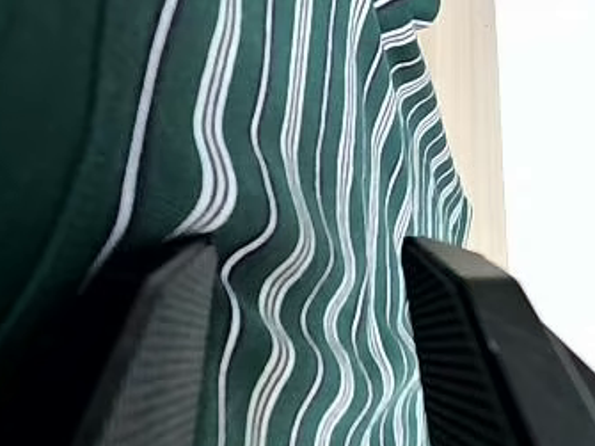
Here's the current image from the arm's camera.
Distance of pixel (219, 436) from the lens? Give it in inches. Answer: 4.4 inches
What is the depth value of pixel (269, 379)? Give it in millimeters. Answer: 129 millimeters
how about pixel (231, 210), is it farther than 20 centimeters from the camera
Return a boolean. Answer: false
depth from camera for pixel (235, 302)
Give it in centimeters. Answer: 11.6 centimeters
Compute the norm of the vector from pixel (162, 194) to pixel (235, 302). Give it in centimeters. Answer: 3.4 centimeters
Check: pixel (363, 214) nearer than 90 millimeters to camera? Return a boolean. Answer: false
